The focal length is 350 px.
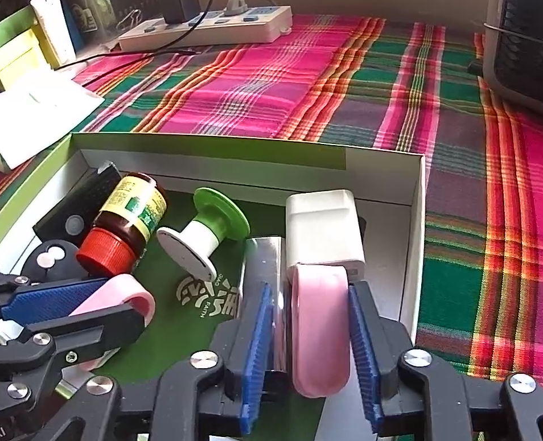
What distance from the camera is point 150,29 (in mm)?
422

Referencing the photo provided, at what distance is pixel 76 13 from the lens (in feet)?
1.647

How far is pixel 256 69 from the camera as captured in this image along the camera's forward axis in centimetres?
31.8

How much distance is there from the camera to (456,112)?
227mm

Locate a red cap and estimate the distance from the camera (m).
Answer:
(106, 252), 0.155 m

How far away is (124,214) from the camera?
165 mm

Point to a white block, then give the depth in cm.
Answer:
[322,230], 14.9 cm

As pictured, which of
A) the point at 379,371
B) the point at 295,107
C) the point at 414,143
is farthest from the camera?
the point at 295,107

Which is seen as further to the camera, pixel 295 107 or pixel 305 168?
pixel 295 107

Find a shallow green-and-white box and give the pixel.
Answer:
(414, 221)

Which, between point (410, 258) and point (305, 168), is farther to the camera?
point (305, 168)

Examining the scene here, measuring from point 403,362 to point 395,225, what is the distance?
4.04 inches

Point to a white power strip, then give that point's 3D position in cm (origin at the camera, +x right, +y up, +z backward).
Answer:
[206,28], at (-8.4, 23.4, -37.9)

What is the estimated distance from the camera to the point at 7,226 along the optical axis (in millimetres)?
185

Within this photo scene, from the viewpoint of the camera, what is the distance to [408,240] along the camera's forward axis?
15.9cm

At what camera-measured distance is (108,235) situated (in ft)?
0.523

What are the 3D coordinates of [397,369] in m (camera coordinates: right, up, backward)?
(0.029, -0.036, -0.074)

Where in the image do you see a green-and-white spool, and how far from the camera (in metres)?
[206, 234], 0.152 metres

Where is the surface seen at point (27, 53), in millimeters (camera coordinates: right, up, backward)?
(-441, 282, -453)

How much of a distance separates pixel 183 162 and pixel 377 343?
6.37 inches

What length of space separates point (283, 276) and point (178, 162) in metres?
0.105

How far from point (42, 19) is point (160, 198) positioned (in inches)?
20.92
